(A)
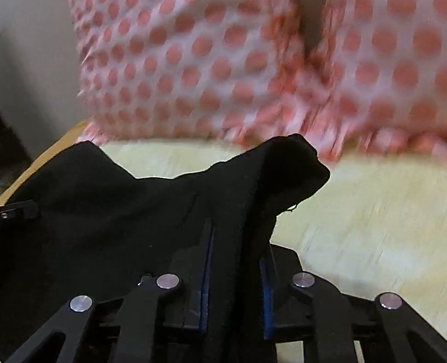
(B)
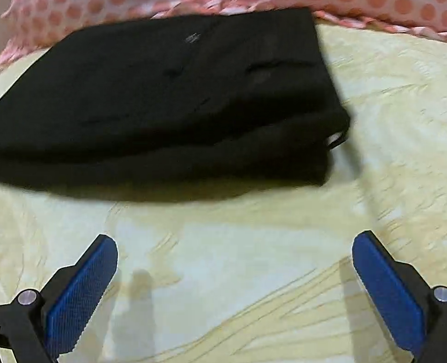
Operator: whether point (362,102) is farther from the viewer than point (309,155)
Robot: Yes
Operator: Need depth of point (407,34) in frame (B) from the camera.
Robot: Approx. 26.3 centimetres
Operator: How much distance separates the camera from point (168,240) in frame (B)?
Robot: Approx. 12.7 centimetres
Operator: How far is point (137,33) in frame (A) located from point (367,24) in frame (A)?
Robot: Approx. 28.9 centimetres
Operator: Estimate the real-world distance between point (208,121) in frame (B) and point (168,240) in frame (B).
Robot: Approx. 5.8 centimetres
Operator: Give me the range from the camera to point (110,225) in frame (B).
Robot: Approx. 13.5 centimetres
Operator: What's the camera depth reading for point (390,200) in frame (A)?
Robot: Approx. 18.4 centimetres
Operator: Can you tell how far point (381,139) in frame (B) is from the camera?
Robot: Approx. 14.8 centimetres
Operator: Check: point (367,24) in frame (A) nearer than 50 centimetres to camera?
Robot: Yes
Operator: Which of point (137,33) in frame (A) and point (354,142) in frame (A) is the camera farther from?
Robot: Point (137,33) in frame (A)
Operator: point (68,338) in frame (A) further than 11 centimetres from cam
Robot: No
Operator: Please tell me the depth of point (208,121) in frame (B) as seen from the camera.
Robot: Approx. 13.3 centimetres
